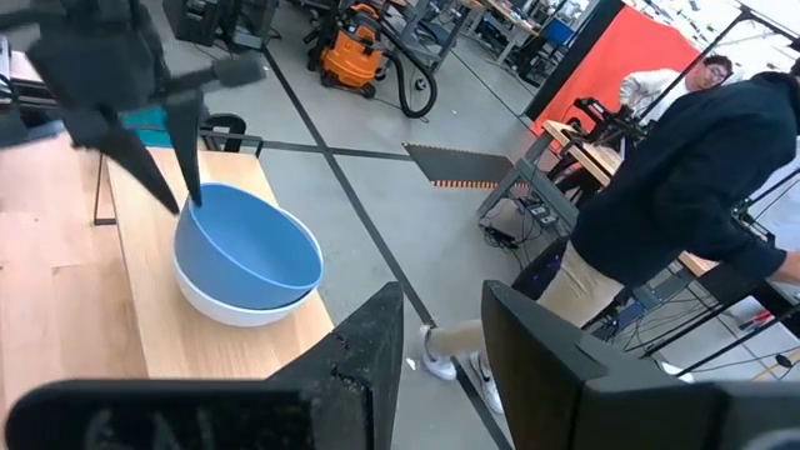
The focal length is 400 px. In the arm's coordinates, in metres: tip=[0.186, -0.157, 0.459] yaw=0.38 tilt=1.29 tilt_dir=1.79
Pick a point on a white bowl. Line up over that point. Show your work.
White bowl: at (238, 313)
Where the gripper would land: below the picture
Gap right in the picture ≈ -0.040 m
Gap up in the picture ≈ 0.164 m
Picture right, in the arm's axes = (cos(yaw), sin(yaw)) = (cos(0.38), sin(0.38)) = (0.929, 0.371)
Picture up, in the arm's axes = (-sin(yaw), cos(yaw)) = (-0.371, 0.929)
Move = gap right × picture right + gap up × picture up = -0.040 × (0.929, 0.371) + 0.164 × (-0.371, 0.929) = (-0.098, 0.138) m
Target = tip + move = (0.186, -0.157) + (-0.098, 0.138) = (0.088, -0.019) m
Length of the move = √((-0.098)² + 0.138²) = 0.169 m
Lined up before moving (within 0.02 m)? 0.169 ≥ 0.02, so no
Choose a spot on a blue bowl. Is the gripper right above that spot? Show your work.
Blue bowl: at (250, 255)
Where the gripper would land: below the picture
Gap right in the picture ≈ -0.050 m
Gap up in the picture ≈ 0.240 m
Picture right, in the arm's axes = (cos(yaw), sin(yaw)) = (cos(0.38), sin(0.38)) = (0.929, 0.371)
Picture up, in the arm's axes = (-sin(yaw), cos(yaw)) = (-0.371, 0.929)
Move = gap right × picture right + gap up × picture up = -0.050 × (0.929, 0.371) + 0.240 × (-0.371, 0.929) = (-0.135, 0.204) m
Target = tip + move = (0.186, -0.157) + (-0.135, 0.204) = (0.051, 0.047) m
Length of the move = √((-0.135)² + 0.204²) = 0.245 m
Lined up (within 0.02 m)? 0.245 ≥ 0.02, so no
